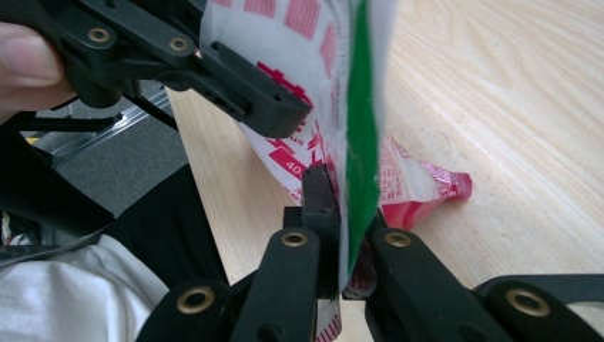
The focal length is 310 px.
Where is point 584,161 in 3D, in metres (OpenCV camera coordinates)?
(0.169, -0.005, 0.184)

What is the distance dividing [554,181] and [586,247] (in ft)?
0.13

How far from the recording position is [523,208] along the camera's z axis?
18.2 cm

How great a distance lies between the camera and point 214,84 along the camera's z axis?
10.5 cm

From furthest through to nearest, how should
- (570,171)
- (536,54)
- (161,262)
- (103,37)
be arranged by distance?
(161,262) > (536,54) > (570,171) > (103,37)

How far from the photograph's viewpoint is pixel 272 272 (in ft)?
0.20

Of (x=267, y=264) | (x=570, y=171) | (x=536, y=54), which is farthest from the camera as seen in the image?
(x=536, y=54)

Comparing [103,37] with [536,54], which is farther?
[536,54]

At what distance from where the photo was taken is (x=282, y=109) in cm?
10.5

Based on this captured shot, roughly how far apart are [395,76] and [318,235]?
8.00 inches

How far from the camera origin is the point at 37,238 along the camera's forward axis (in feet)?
3.36

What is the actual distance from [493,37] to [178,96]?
280 millimetres

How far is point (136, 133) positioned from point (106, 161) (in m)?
0.16

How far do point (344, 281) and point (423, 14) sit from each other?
10.43 inches

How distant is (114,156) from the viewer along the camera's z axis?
1.19m

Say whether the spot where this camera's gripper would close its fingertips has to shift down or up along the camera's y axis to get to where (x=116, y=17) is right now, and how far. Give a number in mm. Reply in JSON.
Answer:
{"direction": "up", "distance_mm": 53}

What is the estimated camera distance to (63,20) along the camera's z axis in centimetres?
9.1

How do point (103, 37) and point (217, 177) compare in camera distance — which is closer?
point (103, 37)

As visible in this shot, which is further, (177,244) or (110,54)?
(177,244)

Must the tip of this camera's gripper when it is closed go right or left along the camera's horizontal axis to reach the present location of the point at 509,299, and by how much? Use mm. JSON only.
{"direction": "right", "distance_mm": 29}

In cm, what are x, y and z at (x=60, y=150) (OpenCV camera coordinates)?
(-98.1, -8.3, 125.1)

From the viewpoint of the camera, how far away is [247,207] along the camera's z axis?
9.18 inches

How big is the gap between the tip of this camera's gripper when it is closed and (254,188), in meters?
0.13

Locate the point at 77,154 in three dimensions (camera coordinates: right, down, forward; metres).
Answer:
(-0.901, -0.065, 1.237)

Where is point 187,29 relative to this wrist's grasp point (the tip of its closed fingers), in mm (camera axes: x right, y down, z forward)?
(-55, -63, 11)

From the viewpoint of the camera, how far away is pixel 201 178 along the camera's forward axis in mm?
256

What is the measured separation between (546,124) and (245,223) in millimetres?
212
